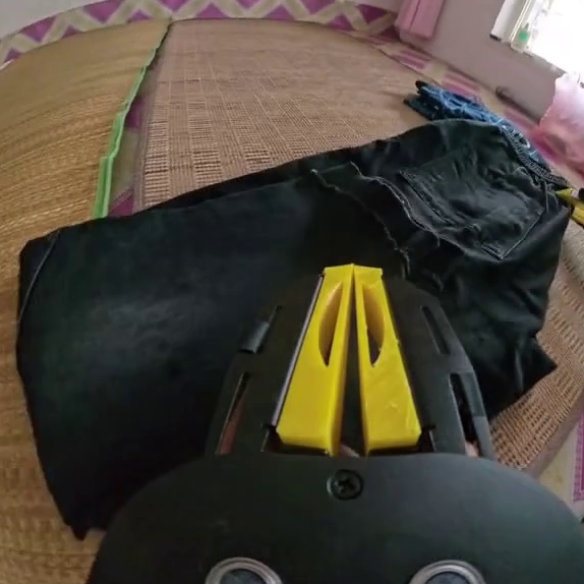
What depth would a depth sensor at the camera report for the surface at [449, 32] in mm?
approx. 2117 mm
Depth reading at the surface at [464, 35] in mm?
approx. 1988 mm
How far away does the surface at [493, 259] sit from the point where this was shot in mm?
approx. 511 mm
How far apart are the surface at [449, 32] and the surface at [512, 412] in real space, point to point in mm?
approx. 3954 mm
